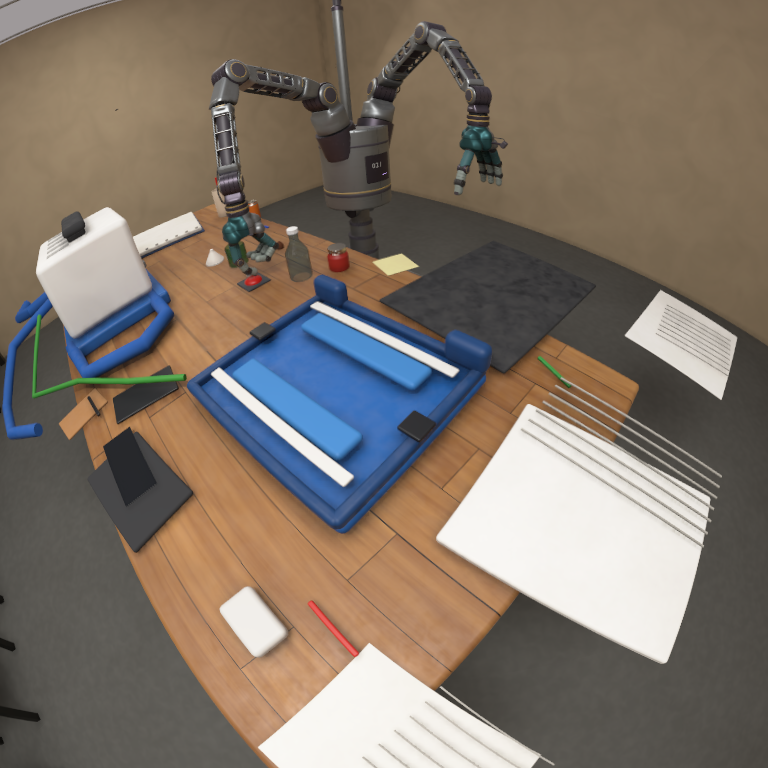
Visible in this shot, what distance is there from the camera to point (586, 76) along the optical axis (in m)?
2.025

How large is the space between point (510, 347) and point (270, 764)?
42.65 inches

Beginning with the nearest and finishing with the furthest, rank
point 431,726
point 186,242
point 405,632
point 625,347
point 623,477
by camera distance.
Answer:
point 431,726 → point 405,632 → point 623,477 → point 186,242 → point 625,347

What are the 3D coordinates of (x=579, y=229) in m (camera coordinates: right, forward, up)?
(1.801, 2.978, 1.423)

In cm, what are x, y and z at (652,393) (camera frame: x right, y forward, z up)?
(155.2, 181.4, -5.5)

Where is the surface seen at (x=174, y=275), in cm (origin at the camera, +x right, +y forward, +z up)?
(-96.3, 151.3, 49.8)

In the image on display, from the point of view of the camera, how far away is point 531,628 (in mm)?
1098

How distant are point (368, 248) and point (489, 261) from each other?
2.801 ft

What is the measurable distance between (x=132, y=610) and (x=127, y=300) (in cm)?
128.7

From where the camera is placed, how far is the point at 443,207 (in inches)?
150.34

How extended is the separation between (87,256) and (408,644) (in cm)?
149.9

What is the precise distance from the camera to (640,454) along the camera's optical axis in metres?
1.554

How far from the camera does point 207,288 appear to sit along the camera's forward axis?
1.381 metres

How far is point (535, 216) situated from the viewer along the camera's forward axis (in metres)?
3.237

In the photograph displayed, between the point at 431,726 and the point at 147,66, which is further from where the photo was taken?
the point at 147,66

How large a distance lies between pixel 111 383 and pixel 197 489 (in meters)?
0.532

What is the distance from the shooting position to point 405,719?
1.415ft

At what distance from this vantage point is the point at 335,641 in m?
0.535

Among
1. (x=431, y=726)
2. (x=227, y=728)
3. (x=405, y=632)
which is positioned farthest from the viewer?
(x=227, y=728)

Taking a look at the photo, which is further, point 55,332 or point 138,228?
point 138,228

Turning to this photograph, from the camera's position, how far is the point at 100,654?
0.987m

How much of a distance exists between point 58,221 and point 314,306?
3643 mm
